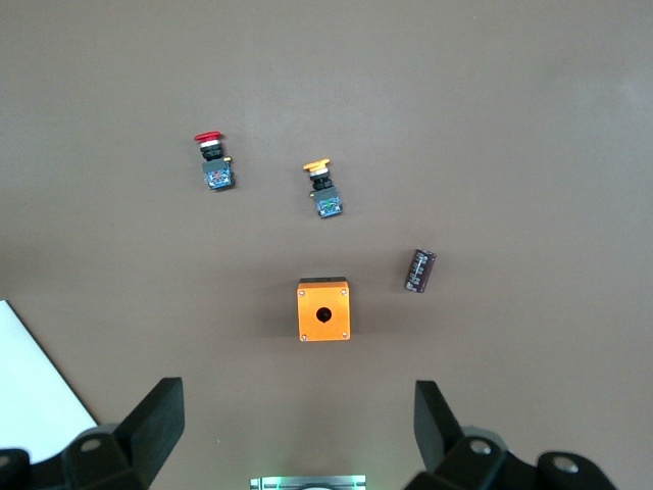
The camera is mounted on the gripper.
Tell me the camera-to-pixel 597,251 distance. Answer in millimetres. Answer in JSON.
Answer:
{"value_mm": 611}
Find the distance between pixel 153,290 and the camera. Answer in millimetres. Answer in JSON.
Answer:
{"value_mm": 611}
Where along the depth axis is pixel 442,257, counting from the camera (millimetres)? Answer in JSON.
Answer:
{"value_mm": 609}
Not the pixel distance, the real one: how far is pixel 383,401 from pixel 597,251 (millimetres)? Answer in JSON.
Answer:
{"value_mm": 415}
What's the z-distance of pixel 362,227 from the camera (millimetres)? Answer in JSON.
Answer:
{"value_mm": 599}
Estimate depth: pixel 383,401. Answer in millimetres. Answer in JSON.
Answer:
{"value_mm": 651}
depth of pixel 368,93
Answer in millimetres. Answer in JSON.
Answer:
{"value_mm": 564}
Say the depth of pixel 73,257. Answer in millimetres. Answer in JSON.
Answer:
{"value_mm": 599}
